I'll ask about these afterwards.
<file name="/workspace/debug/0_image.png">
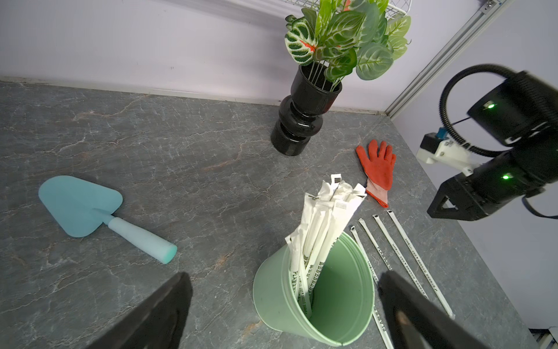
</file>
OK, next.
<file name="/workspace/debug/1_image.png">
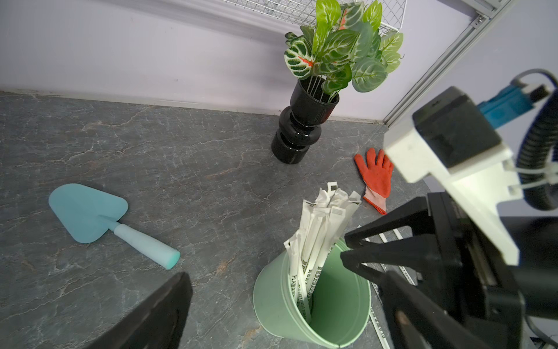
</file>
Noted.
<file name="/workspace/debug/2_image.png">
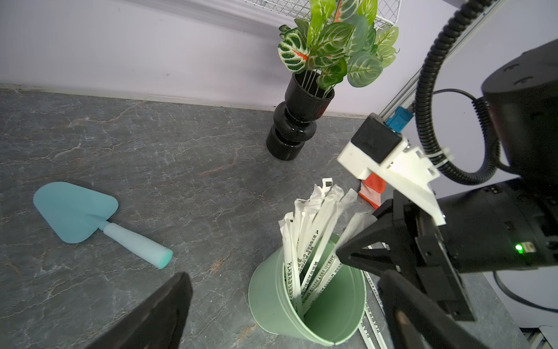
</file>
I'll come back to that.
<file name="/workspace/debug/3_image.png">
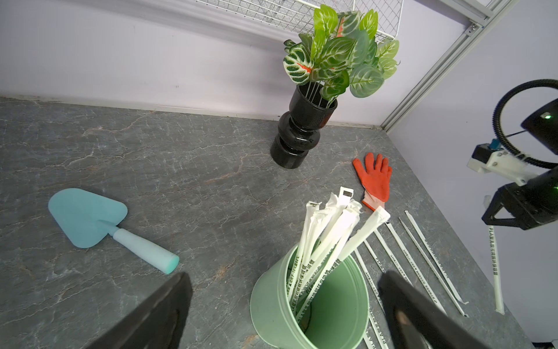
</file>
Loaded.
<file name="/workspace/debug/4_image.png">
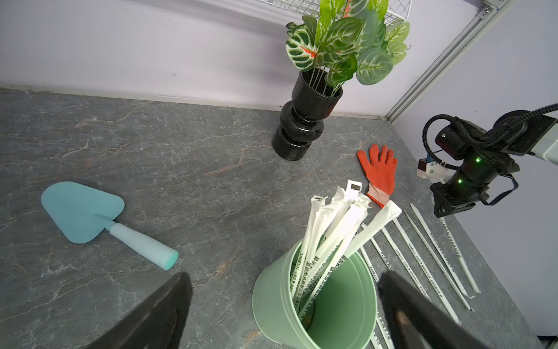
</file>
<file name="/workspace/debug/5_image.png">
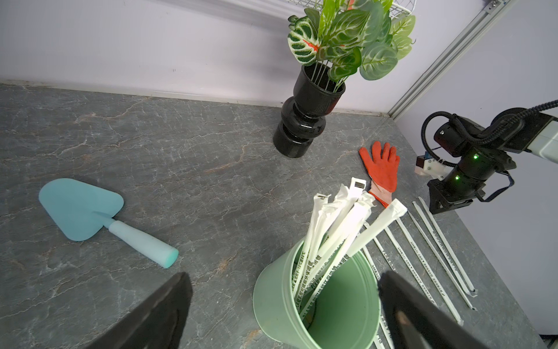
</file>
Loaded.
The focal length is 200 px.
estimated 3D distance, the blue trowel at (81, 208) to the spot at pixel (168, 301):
0.321 m
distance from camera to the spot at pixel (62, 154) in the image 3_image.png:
0.342 m
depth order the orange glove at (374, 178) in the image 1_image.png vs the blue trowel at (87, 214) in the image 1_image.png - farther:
the orange glove
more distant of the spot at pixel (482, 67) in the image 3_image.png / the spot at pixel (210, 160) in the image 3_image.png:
the spot at pixel (482, 67) in the image 3_image.png
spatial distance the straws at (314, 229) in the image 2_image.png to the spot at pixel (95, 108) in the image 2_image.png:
0.477 m
